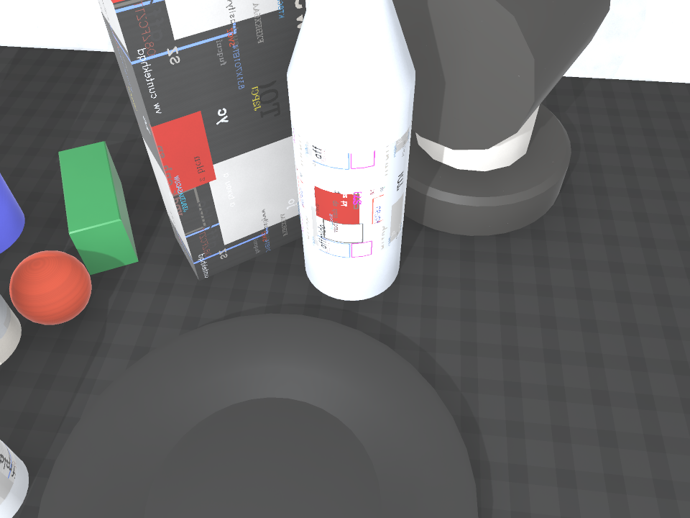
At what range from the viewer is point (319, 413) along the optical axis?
1.061ft

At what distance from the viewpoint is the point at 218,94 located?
0.301 metres

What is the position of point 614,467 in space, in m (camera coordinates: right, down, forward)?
(0.133, 0.103, 0.307)

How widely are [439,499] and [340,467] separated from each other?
51 mm

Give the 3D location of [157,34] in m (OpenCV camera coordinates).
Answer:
(-0.080, -0.096, 0.266)

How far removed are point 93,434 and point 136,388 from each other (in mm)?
30

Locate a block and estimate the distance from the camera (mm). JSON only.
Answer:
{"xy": [96, 208], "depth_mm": 373}

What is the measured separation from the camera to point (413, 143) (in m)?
0.415

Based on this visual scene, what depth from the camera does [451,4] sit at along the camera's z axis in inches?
12.05

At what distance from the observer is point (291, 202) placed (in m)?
0.380

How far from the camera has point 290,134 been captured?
1.124 ft

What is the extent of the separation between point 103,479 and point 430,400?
162 mm

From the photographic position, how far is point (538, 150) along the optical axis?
409 millimetres

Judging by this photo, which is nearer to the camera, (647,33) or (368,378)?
(368,378)

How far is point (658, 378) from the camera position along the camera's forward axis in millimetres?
339

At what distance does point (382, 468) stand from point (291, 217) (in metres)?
0.163

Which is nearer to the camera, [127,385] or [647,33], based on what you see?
[127,385]
